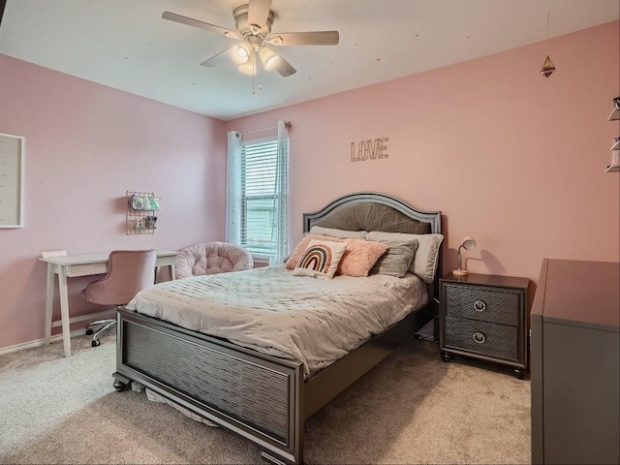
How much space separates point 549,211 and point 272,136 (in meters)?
2.99

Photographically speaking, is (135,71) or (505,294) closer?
(505,294)

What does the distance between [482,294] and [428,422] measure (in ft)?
3.45

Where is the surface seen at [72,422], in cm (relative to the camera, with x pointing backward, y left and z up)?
(-180, 128, -102)

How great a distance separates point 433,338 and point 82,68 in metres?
3.98

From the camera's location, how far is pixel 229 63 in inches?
115

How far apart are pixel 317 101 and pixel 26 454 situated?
3616 mm

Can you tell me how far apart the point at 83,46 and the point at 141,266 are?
181 cm

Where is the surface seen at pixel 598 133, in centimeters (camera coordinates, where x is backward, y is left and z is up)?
(-227, -195, 67)

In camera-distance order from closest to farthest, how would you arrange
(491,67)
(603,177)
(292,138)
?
(603,177), (491,67), (292,138)

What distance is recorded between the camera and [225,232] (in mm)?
4637

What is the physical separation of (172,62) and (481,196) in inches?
113

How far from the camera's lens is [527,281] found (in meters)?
2.48

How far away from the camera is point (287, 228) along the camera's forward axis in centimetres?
398

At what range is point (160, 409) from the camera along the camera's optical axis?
1.94m

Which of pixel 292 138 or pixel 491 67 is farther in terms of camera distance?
pixel 292 138

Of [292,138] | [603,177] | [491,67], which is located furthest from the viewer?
[292,138]

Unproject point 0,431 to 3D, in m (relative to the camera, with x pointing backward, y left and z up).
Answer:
(-1.73, 1.59, -1.03)

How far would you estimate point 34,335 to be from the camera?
9.80 ft

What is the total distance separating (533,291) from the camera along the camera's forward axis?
252cm

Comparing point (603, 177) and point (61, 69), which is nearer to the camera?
point (603, 177)

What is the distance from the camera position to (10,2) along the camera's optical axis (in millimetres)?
2100

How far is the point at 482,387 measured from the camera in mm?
2186
